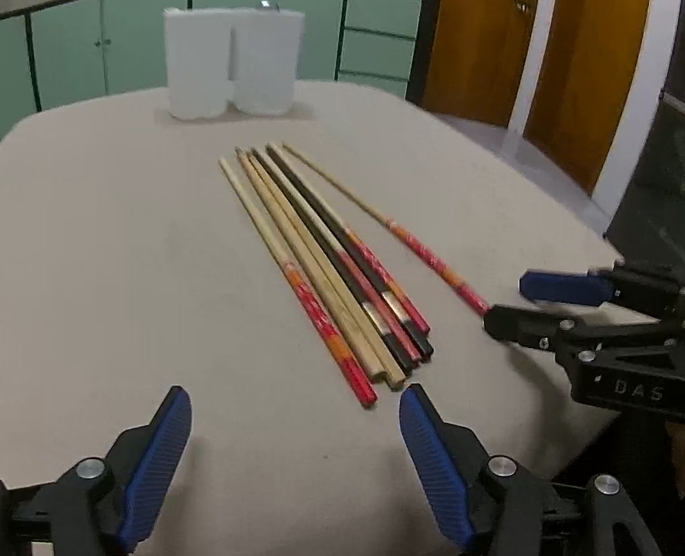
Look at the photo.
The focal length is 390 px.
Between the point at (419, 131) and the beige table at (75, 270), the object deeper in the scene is the point at (419, 131).
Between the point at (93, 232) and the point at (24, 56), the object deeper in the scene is the point at (24, 56).
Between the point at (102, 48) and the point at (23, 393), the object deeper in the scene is the point at (102, 48).
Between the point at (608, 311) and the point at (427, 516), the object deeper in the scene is the point at (608, 311).
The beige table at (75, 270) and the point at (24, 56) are 219.4 cm apart.
